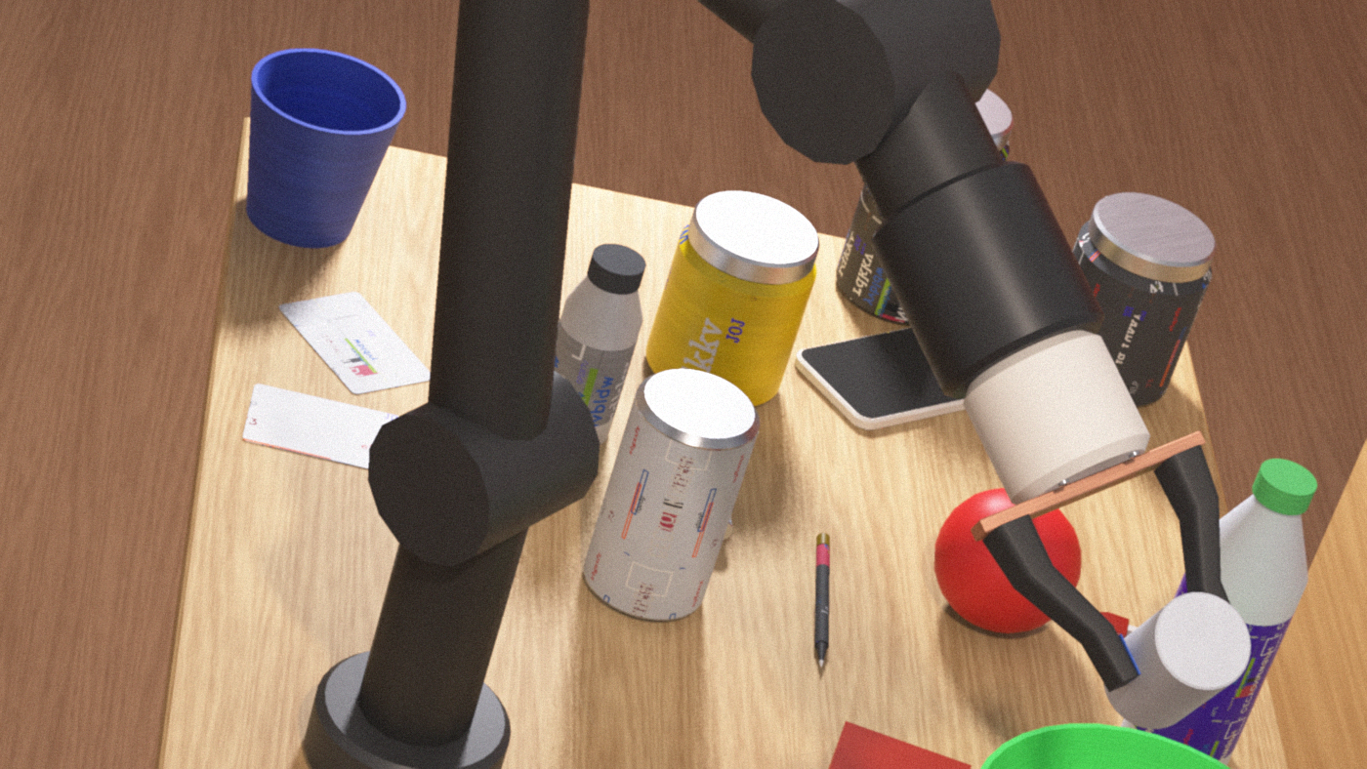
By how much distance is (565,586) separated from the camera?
201.2 cm

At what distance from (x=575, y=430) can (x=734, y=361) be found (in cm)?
40.9

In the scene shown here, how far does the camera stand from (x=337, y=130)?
2.239m

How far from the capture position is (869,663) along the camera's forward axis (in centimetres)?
202.5

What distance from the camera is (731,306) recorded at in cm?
213.7

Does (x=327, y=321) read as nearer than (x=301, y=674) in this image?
No

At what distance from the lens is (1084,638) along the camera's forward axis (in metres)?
1.549

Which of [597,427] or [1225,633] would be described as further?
[597,427]

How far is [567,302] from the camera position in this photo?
6.840ft

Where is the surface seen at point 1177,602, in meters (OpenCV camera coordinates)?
(0.197, 0.087, 1.527)

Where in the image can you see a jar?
(1145, 284)

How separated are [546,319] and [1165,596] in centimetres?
56.6

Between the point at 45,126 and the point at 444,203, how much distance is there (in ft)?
5.974

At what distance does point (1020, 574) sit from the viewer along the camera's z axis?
5.067ft

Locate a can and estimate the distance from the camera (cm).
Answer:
(671, 495), 195.5 cm

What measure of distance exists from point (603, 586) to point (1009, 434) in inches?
19.11

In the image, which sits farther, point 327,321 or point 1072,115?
point 1072,115

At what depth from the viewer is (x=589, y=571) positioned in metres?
2.009

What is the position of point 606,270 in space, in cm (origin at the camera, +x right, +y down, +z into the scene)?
(-4.1, -6.1, 206.0)
